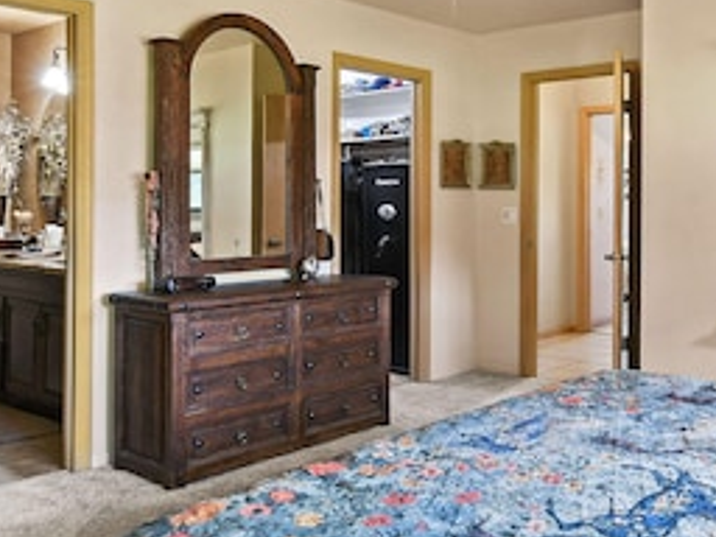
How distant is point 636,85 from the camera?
438 cm

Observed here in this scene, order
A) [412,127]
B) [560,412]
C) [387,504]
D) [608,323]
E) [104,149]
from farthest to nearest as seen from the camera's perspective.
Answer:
[608,323]
[412,127]
[104,149]
[560,412]
[387,504]

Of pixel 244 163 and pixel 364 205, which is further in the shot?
pixel 364 205

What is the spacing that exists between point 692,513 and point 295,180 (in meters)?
3.33

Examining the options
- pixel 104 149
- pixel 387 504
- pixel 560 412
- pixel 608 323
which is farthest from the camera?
pixel 608 323

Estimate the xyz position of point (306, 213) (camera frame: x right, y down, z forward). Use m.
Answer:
(-0.25, -0.31, 4.49)

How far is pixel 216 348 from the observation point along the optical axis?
12.3 feet

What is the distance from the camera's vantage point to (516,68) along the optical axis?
5406 mm

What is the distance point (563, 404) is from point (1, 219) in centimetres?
502

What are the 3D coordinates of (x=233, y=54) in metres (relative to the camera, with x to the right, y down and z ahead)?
(-0.62, -1.13, 4.25)

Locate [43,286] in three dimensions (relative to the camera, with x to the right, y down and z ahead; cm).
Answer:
(-167, 7, 475)

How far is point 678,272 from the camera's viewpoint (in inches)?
153

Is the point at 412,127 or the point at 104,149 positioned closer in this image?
the point at 104,149

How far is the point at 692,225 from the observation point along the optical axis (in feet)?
12.5

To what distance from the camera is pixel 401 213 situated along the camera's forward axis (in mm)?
5431

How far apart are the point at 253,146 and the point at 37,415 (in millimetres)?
2024

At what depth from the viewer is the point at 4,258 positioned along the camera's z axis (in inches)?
202

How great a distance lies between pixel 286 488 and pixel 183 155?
2660mm

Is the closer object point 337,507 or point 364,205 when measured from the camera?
point 337,507

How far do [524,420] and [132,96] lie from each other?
2.69 m

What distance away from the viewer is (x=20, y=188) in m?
6.33

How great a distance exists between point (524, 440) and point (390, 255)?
144 inches

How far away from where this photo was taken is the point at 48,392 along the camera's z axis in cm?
483
